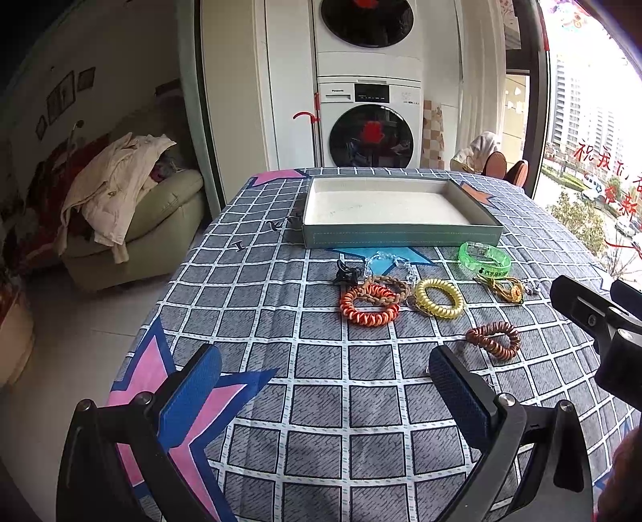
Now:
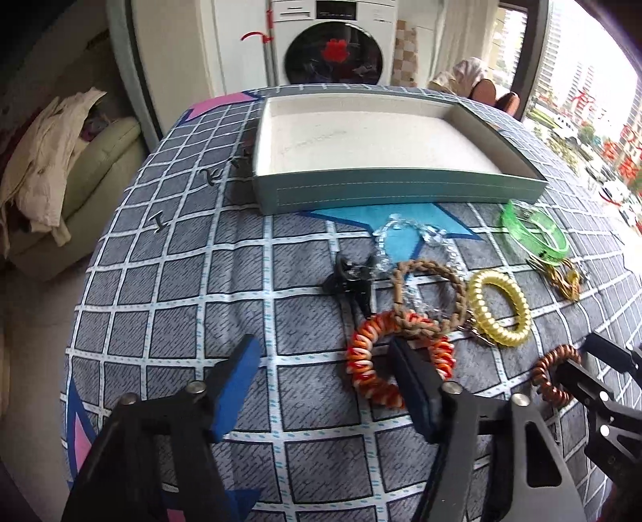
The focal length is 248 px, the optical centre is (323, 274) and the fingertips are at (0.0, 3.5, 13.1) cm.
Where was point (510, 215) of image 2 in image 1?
[463, 251]
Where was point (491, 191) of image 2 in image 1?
[450, 237]
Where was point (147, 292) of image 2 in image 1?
[230, 278]
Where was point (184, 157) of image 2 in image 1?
[255, 212]
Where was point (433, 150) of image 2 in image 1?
[420, 215]
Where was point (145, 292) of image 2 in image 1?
[228, 278]
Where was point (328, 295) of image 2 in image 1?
[335, 285]
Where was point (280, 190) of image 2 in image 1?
[316, 234]
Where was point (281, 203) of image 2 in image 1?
[316, 242]
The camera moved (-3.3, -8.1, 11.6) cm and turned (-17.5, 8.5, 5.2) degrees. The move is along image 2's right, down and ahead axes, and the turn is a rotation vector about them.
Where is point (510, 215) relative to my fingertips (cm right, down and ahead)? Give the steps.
Match in image 1: (463, 251)
Lens distortion: too large to triangulate
Depth by eye: about 16.1 cm
Right of the camera: about 15.8 cm
Down from the camera: about -5.0 cm
From the fingertips = (right, down, depth) - fingertips = (15.8, -5.0, 16.1) - (0.0, 3.5, 13.1) = (15.8, -8.5, 3.0) cm
Between the fingers? no
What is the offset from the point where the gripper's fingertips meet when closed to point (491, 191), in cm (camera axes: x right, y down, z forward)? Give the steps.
Match in image 1: (450, 237)
Lens distortion: too large to triangulate
Depth by eye: about 17.6 cm
Right of the camera: about 15.0 cm
Down from the camera: about -7.4 cm
From the fingertips = (right, down, depth) - fingertips = (15.0, -7.4, 17.6) - (0.0, 3.5, 13.1) = (15.0, -10.9, 4.5) cm
Between the fingers? no
